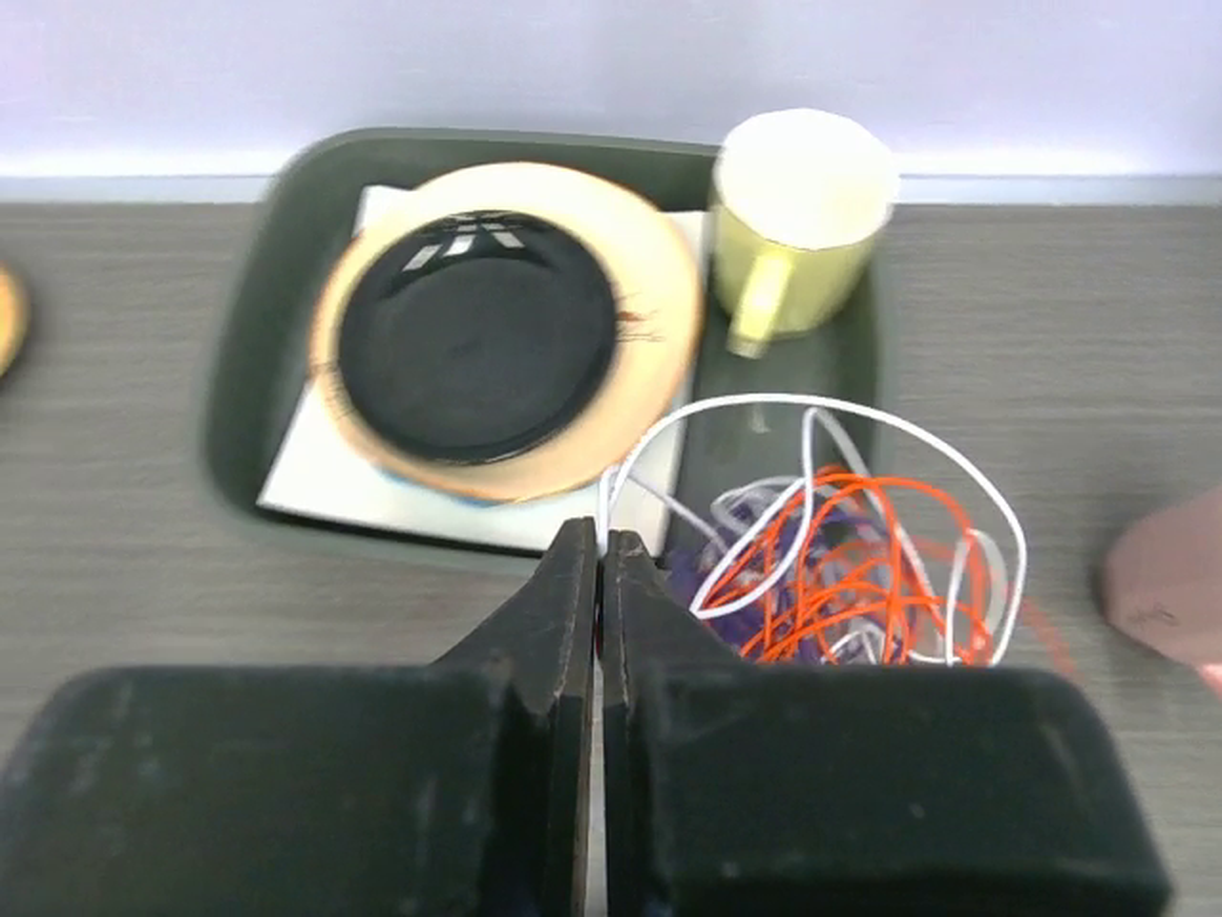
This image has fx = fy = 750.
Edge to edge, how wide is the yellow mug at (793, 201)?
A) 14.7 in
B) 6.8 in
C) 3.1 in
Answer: C
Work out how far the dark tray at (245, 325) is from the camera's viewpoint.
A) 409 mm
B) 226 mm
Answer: A
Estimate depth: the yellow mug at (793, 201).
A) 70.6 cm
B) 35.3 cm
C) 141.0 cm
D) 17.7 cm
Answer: B
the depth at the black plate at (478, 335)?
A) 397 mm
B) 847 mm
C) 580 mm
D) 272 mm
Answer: A
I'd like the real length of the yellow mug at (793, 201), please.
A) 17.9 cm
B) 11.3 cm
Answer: B
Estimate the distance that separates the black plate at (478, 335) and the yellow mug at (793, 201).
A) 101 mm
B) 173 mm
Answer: B
